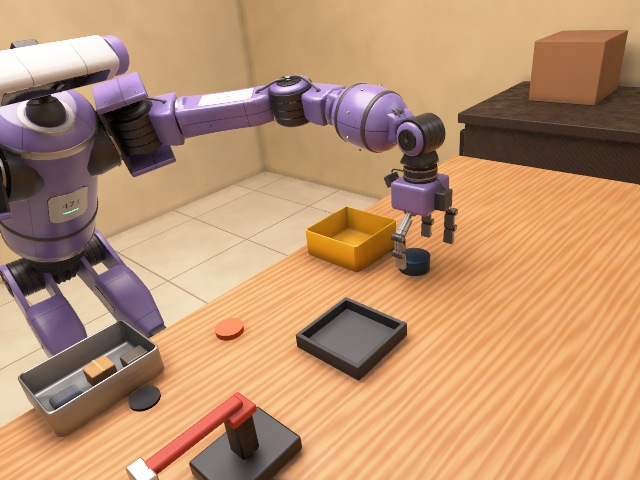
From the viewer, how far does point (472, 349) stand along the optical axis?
31.34 inches

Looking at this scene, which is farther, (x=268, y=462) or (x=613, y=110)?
(x=613, y=110)

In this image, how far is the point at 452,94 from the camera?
2611mm

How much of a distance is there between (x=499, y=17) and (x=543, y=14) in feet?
0.66

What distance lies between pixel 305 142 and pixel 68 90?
2564 mm

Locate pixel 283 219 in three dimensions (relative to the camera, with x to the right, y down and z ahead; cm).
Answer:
(-23.5, -13.2, 313.5)

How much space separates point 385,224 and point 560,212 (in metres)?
0.45

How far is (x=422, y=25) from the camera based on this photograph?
2567mm

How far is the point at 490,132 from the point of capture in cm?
189.0

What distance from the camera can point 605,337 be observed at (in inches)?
31.19

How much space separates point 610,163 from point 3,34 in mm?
2798

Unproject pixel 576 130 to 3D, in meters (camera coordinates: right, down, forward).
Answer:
(0.874, -0.373, 1.660)

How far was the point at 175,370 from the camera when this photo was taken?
817 millimetres

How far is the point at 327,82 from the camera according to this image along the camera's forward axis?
124.46 inches

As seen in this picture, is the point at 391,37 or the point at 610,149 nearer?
the point at 610,149

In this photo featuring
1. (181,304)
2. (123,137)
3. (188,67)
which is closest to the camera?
(123,137)

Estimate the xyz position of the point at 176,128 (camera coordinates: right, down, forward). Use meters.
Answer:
(-0.320, -0.248, 1.085)

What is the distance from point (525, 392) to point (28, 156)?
38.22 inches

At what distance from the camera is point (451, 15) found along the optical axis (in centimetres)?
244.3

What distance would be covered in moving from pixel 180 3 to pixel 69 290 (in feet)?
6.19

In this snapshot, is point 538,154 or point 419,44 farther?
point 419,44

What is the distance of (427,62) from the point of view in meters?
2.63

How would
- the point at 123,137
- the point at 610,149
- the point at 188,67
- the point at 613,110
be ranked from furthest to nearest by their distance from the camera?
the point at 188,67, the point at 613,110, the point at 610,149, the point at 123,137
